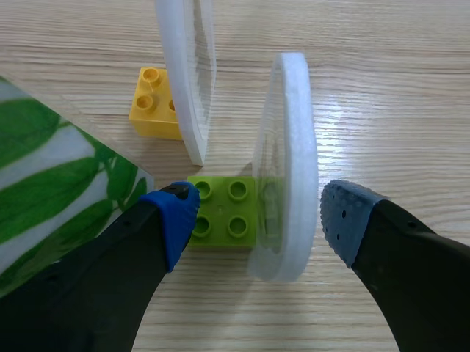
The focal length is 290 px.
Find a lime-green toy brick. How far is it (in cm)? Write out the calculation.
Location: (221, 213)
Edge pixels: (221, 177), (222, 247)
Size in pixels = √((222 − 221)² + (247 − 177)²) = 70 px
True size ≈ 3.3 cm
Depth = focal length × true size / size in pixels = 290 × 3.3 / 70 = 13.7 cm
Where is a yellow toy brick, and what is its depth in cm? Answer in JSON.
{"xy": [150, 103], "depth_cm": 13.9}
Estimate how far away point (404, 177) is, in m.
0.163
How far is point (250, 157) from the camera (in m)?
0.161
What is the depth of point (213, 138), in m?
0.164
